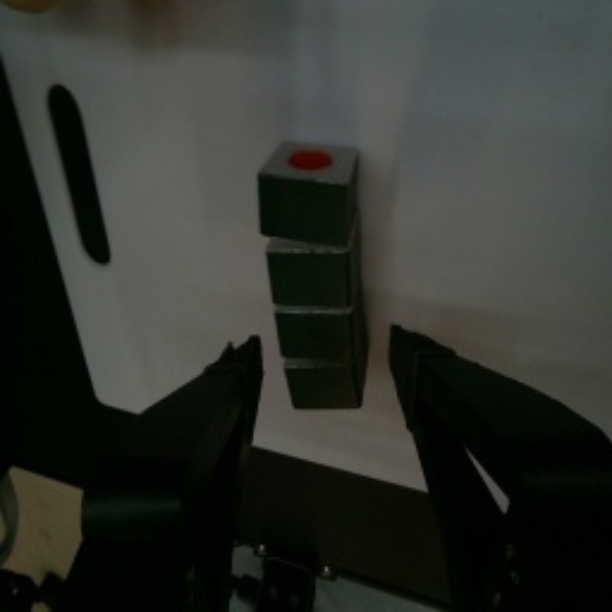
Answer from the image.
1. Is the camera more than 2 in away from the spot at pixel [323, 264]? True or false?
true
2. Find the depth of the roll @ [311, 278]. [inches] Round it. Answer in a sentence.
In this image, the depth of the roll @ [311, 278] is roughly 5 in.
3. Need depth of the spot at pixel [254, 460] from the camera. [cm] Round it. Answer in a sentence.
The z-distance from the camera to the spot at pixel [254, 460] is 25 cm.
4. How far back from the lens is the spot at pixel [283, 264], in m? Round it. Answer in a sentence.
The camera is separated from the spot at pixel [283, 264] by 0.13 m.
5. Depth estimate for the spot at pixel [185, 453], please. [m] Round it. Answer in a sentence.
In camera coordinates, the spot at pixel [185, 453] has a depth of 0.08 m.
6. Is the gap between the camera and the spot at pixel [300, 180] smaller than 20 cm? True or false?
true
